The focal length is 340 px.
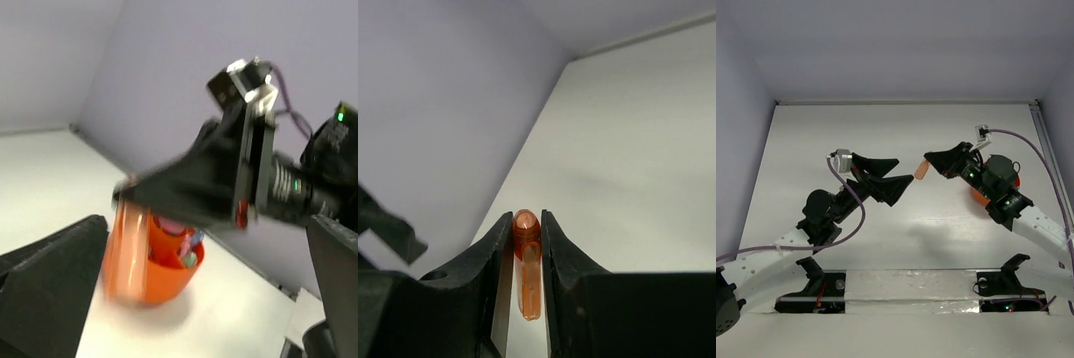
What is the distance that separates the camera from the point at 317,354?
0.445 m

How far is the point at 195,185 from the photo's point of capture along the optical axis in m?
0.256

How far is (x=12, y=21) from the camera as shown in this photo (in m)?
0.667

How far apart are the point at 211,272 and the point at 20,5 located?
24.14 inches

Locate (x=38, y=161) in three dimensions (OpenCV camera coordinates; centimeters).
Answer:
(-28.5, -3.5, 73.6)

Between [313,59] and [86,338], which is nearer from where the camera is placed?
[86,338]

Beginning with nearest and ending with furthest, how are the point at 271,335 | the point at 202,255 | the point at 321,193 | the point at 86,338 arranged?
the point at 321,193 → the point at 86,338 → the point at 202,255 → the point at 271,335

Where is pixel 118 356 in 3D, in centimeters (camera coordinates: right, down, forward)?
(-7.7, 23.0, 44.8)

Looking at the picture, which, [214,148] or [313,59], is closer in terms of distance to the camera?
[214,148]

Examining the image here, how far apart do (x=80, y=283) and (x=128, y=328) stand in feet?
1.324

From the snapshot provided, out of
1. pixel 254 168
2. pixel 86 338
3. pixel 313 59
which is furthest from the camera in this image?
pixel 313 59

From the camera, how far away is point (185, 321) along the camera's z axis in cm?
54.5

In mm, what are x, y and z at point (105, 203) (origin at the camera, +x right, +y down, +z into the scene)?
(-148, 50, 720)

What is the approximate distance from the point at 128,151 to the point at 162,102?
0.165 meters

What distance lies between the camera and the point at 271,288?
0.724m

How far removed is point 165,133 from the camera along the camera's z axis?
865 millimetres

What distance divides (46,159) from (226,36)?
46.7cm

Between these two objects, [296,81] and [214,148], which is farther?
[296,81]

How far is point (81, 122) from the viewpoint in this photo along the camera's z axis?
0.987 m

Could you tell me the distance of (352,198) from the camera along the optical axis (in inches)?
12.03

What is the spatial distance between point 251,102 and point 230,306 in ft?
1.488

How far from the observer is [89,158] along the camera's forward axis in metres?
0.843

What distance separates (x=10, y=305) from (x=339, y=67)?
0.709 m
